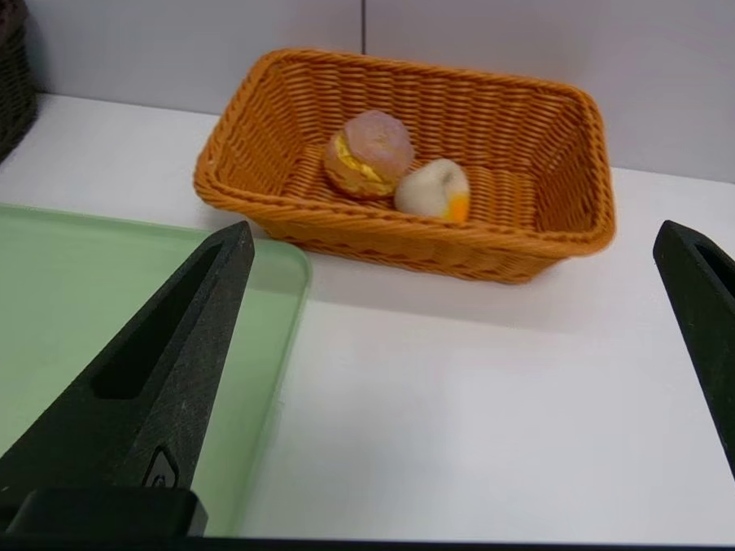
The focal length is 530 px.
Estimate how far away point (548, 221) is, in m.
0.440
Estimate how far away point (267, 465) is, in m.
0.329
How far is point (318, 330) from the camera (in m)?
0.392
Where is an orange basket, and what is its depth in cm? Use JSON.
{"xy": [411, 238], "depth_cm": 34.8}
